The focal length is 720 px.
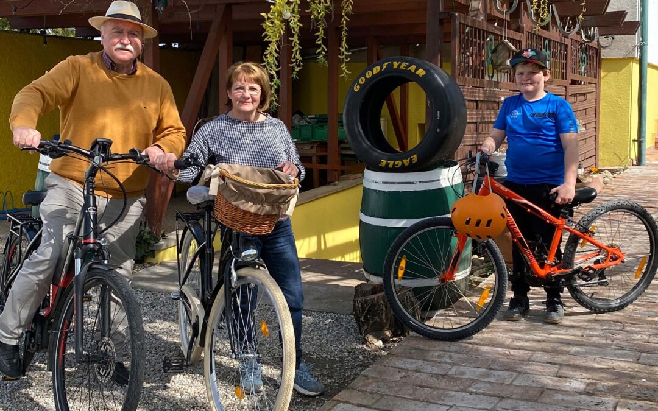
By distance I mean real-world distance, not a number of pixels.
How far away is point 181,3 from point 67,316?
18.9 feet

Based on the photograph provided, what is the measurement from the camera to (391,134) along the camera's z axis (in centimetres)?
1311

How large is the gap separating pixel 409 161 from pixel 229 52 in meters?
4.07

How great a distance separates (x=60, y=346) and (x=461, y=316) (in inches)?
89.9

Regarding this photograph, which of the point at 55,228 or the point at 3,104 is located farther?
the point at 3,104

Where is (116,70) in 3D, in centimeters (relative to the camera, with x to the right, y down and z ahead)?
(-98, -62, 332)

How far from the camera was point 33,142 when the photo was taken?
2742 millimetres

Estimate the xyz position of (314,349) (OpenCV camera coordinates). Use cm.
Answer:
(-9, 83, 419)

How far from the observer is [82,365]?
2.98 metres

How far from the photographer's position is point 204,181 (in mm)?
2906

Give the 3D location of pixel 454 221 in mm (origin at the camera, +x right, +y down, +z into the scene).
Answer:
(665, 84, 3844)

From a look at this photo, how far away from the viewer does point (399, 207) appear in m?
4.34

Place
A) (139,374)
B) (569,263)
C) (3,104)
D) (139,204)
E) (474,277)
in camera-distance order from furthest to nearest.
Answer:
(3,104)
(474,277)
(569,263)
(139,204)
(139,374)

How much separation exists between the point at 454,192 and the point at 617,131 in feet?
35.5

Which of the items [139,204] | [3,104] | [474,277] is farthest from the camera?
[3,104]

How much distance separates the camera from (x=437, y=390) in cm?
315

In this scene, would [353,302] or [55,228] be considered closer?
[55,228]

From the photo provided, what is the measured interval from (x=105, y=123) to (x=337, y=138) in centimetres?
710

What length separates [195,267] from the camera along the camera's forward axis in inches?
138

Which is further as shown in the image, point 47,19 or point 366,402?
point 47,19

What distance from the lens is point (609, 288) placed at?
4.44 m

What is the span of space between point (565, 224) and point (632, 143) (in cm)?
1115

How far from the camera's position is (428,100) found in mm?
4562
